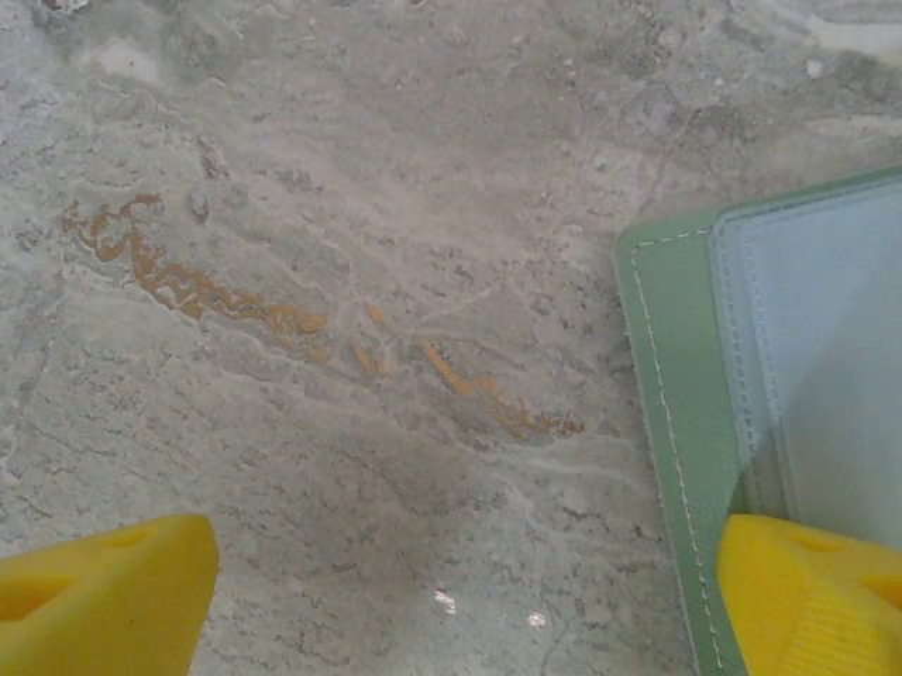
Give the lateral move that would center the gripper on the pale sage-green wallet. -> 49 mm right
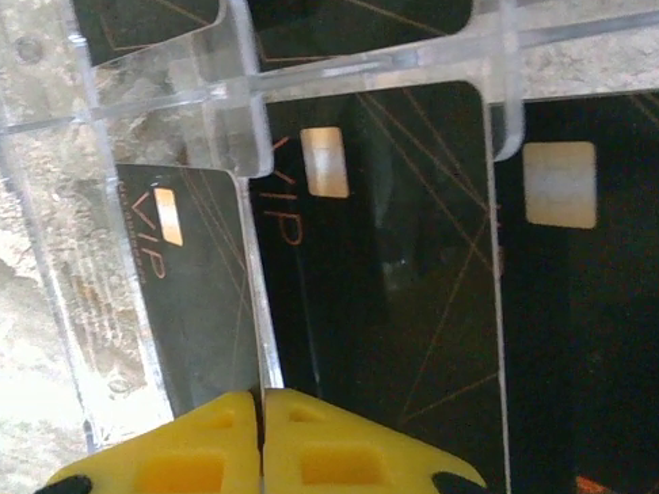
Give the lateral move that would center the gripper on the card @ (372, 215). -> 18 mm right
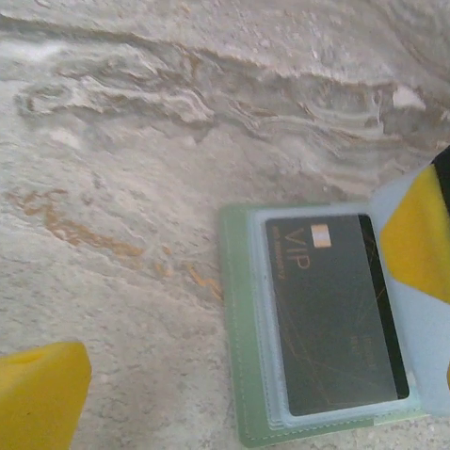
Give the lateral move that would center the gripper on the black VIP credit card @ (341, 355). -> 32 mm right
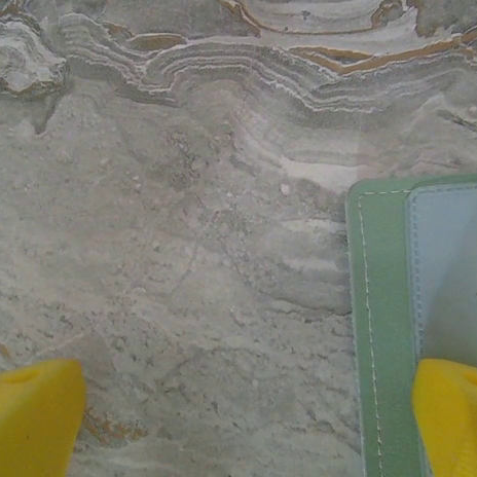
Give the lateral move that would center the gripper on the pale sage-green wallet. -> 51 mm right
